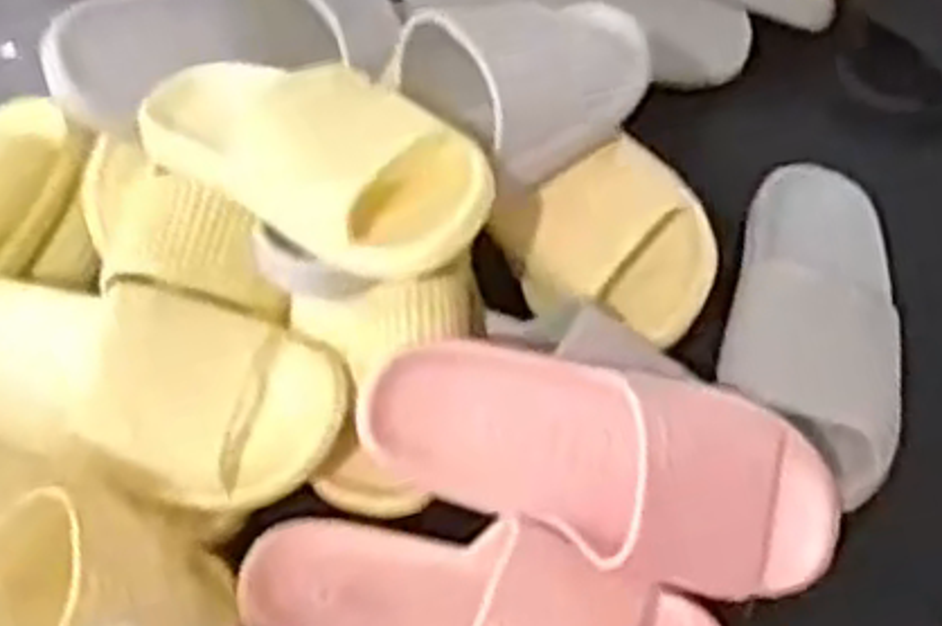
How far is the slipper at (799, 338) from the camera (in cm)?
84.6
